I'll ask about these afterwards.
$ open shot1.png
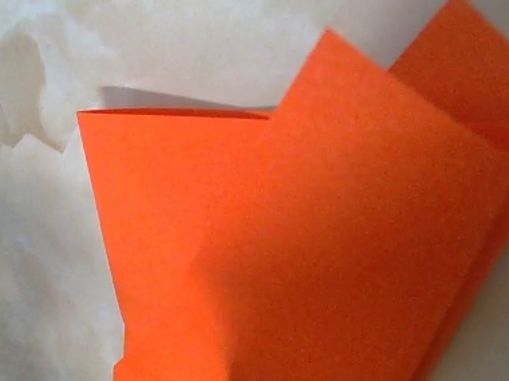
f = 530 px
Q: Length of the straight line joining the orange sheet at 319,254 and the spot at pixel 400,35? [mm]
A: 29 mm
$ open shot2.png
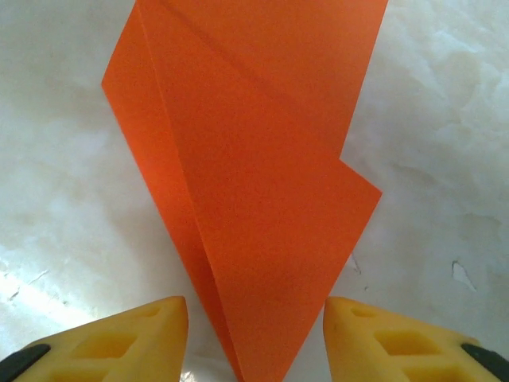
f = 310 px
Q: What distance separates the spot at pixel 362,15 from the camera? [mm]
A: 132 mm
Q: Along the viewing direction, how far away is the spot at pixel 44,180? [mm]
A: 112 mm
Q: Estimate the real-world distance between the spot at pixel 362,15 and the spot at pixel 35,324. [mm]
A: 175 mm
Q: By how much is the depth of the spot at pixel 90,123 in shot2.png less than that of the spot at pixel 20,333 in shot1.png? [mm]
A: 45 mm
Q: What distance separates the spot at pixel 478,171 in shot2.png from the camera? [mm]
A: 139 mm
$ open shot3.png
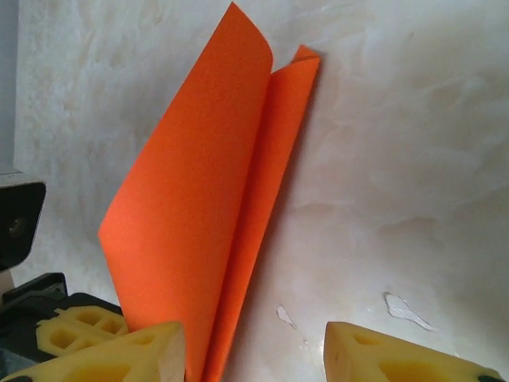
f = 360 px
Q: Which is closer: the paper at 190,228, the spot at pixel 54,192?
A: the paper at 190,228
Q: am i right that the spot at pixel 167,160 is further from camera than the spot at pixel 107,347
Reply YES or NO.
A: YES
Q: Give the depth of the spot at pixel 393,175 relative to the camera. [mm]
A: 118 mm
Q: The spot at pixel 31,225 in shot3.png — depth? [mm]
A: 163 mm
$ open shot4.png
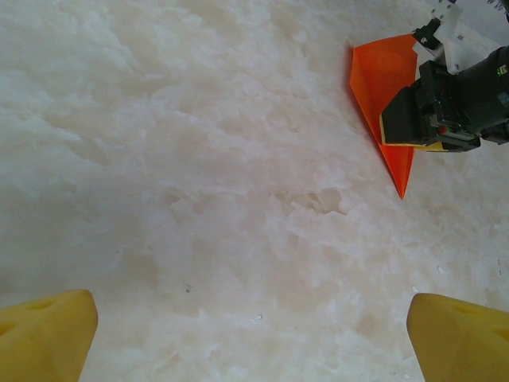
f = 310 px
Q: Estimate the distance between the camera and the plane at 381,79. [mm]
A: 370 mm
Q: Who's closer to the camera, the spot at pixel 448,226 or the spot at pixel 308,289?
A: the spot at pixel 308,289
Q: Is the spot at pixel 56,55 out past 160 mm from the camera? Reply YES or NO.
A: YES
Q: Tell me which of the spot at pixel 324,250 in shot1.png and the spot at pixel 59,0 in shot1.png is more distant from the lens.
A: the spot at pixel 59,0 in shot1.png
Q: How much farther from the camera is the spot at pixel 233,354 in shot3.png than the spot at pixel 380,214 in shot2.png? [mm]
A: 43 mm
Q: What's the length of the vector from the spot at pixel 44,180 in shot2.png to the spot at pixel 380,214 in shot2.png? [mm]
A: 130 mm
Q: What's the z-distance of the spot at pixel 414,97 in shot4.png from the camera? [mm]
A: 305 mm
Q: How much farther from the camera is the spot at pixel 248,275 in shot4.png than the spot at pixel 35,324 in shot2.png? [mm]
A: 131 mm
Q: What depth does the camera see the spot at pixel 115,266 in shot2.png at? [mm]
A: 114 mm
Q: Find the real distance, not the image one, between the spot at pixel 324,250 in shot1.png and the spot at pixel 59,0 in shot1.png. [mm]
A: 73 mm
